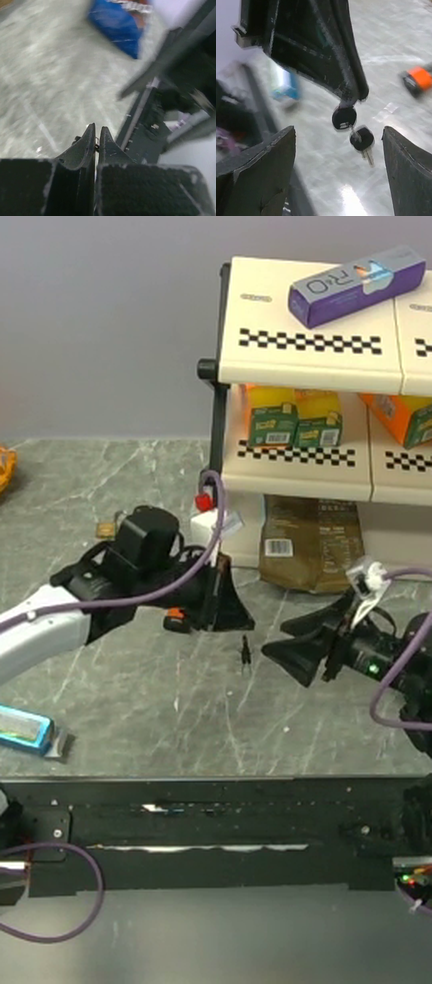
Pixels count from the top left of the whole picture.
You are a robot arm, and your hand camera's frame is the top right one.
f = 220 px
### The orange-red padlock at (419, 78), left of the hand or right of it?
Right, I think.

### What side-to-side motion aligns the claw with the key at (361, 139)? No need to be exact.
From here, 2 cm right.

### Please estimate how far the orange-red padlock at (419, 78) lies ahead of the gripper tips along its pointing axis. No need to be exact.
Approximately 19 cm.

